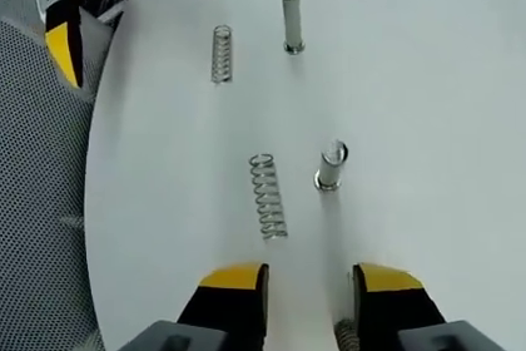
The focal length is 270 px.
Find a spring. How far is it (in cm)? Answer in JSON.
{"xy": [262, 164], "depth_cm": 17.9}
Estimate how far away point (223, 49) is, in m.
0.216
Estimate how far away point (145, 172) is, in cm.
17.7
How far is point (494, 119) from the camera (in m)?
0.193
